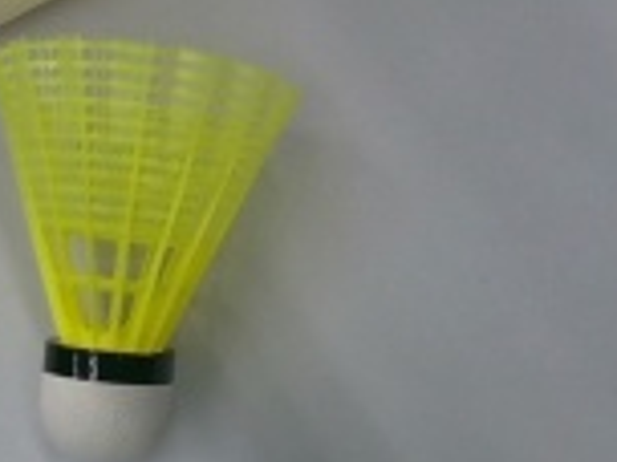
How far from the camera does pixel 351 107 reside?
219mm

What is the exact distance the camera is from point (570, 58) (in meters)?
0.227

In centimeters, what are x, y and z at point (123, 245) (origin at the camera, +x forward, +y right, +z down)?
(16.9, -3.6, 0.3)

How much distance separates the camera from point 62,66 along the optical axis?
15.8cm

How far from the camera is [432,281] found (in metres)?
0.206

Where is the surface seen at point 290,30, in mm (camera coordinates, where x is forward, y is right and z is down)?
(225, -5, -51)

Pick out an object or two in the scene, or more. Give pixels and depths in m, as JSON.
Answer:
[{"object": "yellow shuttlecock", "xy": [131, 249], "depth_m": 0.169}]

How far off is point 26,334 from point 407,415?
0.280 feet

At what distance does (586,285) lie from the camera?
8.19 inches

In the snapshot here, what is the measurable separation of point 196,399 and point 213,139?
0.059m

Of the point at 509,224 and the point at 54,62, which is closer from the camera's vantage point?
the point at 54,62

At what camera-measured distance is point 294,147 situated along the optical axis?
21.4 centimetres

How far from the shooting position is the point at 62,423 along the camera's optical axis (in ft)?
0.583

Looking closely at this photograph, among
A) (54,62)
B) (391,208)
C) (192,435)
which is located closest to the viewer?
(54,62)

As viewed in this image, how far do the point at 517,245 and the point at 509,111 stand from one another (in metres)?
0.034

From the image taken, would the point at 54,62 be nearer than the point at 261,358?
Yes

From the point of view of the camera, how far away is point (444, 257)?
0.682 feet

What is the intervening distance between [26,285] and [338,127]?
83 millimetres
